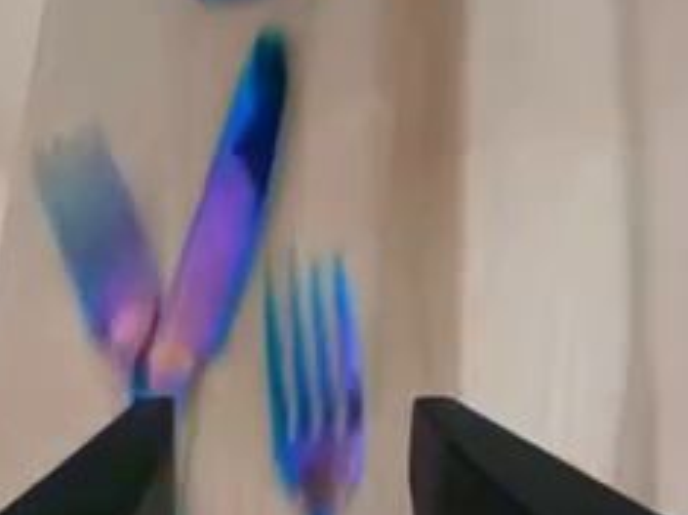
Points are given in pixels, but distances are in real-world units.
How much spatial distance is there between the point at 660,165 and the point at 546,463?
191 mm

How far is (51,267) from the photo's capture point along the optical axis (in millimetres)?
281

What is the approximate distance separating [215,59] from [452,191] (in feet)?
0.284

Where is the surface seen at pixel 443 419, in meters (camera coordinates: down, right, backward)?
(0.017, 0.010, -0.101)

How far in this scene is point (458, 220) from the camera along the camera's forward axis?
268 millimetres

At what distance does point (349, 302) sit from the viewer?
0.867 feet

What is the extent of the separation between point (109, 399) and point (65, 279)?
41 millimetres

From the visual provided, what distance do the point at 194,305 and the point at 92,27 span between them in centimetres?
10.7

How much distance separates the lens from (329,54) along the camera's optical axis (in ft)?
0.955

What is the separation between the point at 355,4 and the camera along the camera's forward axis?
29.5 cm

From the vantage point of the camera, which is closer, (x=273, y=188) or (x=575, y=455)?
(x=575, y=455)

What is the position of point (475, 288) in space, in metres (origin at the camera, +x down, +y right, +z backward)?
(0.008, 0.034, -0.261)

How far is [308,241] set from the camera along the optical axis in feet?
0.893

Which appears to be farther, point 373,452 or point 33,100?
point 33,100

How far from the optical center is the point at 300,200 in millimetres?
276

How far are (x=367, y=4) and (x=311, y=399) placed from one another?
123 millimetres

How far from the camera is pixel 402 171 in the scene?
0.275 metres

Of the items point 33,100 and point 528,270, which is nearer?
point 528,270

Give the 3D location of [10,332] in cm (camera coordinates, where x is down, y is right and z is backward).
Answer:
(2.3, -10.1, -27.6)

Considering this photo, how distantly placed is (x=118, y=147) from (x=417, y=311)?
10.7 centimetres

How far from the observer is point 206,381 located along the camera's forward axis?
0.263m
